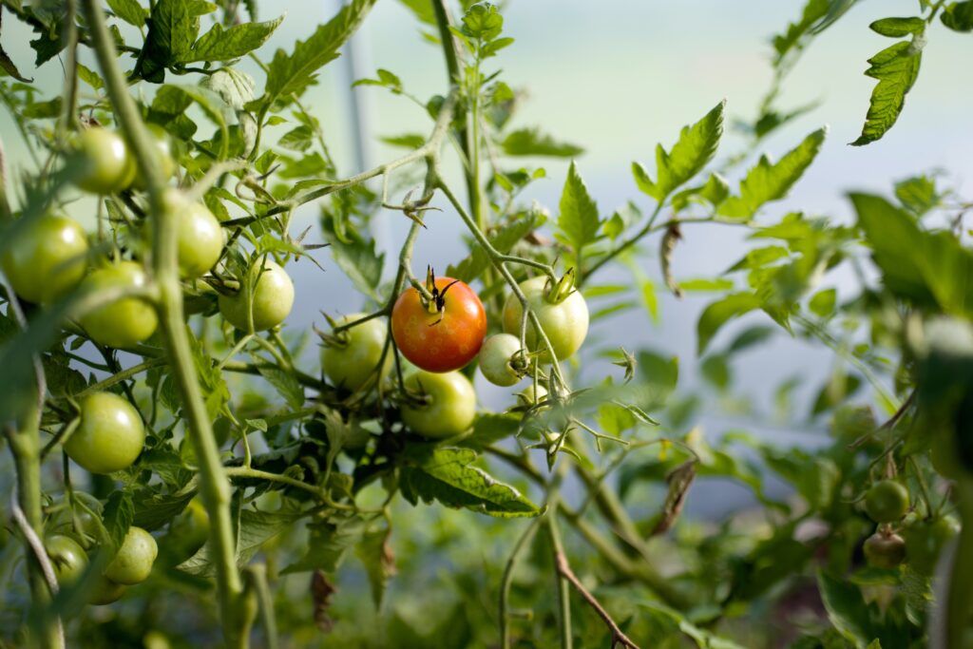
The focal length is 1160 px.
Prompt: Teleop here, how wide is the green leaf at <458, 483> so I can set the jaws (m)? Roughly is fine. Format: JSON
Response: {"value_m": 0.04}

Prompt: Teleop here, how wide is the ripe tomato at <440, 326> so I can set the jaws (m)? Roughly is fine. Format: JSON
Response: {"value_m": 0.05}

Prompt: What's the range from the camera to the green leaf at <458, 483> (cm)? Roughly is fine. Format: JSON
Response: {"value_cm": 69}

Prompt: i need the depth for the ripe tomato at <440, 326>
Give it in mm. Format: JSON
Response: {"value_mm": 646}

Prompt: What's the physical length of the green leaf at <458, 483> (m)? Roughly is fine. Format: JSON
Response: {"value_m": 0.09}

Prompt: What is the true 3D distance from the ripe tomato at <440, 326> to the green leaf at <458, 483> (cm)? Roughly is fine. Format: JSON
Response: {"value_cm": 10}

